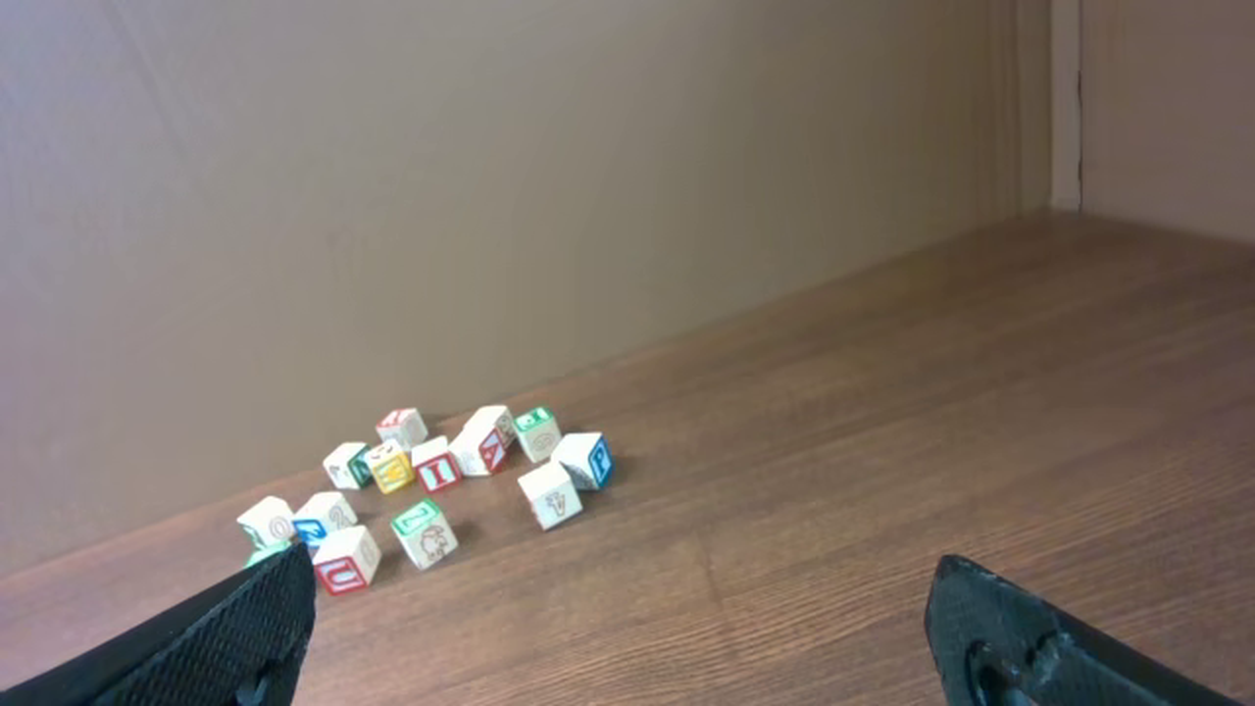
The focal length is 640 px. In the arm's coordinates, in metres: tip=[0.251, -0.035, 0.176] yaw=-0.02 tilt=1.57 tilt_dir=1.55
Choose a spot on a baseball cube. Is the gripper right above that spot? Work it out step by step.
Baseball cube: pixel (420, 526)
Going straight down, the gripper lands: below the picture
Offset right in the picture ≈ -0.194 m
Offset up in the picture ≈ 0.268 m
Picture right, in the arm's axes = (cos(yaw), sin(yaw)) = (cos(-0.02), sin(-0.02)) = (1.000, -0.020)
Picture up, in the arm's axes = (-sin(yaw), cos(yaw)) = (0.020, 1.000)
Move = offset right * picture right + offset up * picture up = -0.194 * (1.000, -0.020) + 0.268 * (0.020, 1.000) = (-0.189, 0.272) m
New position = tip + move = (0.251, -0.035) + (-0.189, 0.272) = (0.062, 0.237) m
Length of the move = sqrt((-0.189)^2 + 0.272^2) = 0.331 m
Lined up (within 0.02 m)? 0.331 >= 0.02, so no
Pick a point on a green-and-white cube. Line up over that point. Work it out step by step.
Green-and-white cube: pixel (538, 432)
Going straight down, the gripper lands: below the picture
Offset right in the picture ≈ -0.122 m
Offset up in the picture ≈ 0.359 m
Picture right, in the arm's axes = (cos(yaw), sin(yaw)) = (cos(-0.02), sin(-0.02)) = (1.000, -0.020)
Picture up, in the arm's axes = (-sin(yaw), cos(yaw)) = (0.020, 1.000)
Move = offset right * picture right + offset up * picture up = -0.122 * (1.000, -0.020) + 0.359 * (0.020, 1.000) = (-0.115, 0.361) m
New position = tip + move = (0.251, -0.035) + (-0.115, 0.361) = (0.136, 0.326) m
Length of the move = sqrt((-0.115)^2 + 0.361^2) = 0.379 m
Lined up before the move (within 0.02 m)? 0.379 >= 0.02, so no
